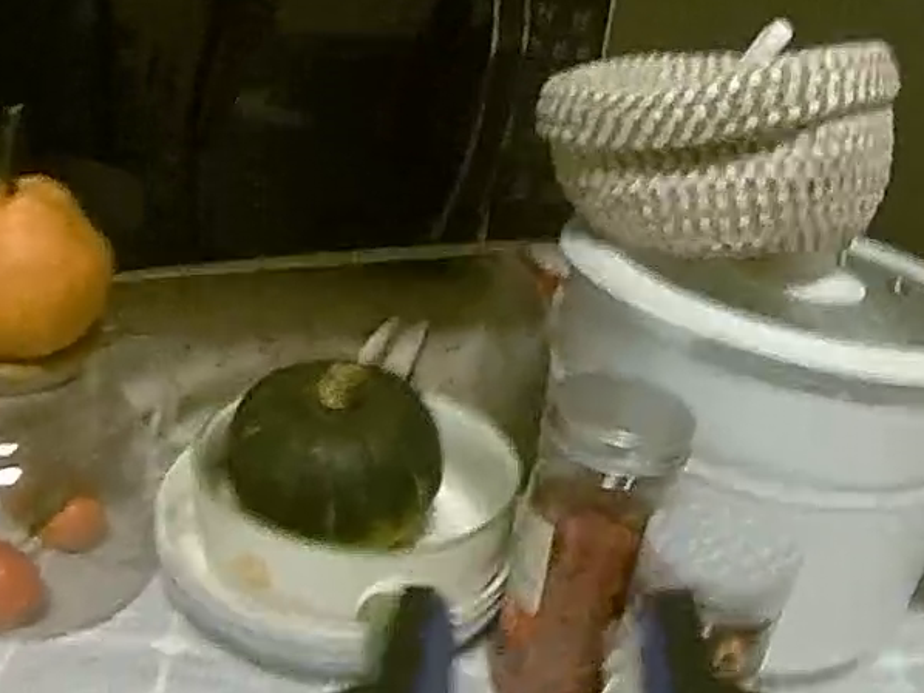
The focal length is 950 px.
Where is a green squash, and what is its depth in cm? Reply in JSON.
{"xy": [332, 446], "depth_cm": 38.8}
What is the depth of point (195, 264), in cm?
47.4
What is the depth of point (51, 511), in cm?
37.1
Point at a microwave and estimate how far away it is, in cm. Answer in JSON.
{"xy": [280, 28], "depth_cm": 44.6}
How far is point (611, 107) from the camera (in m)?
0.382
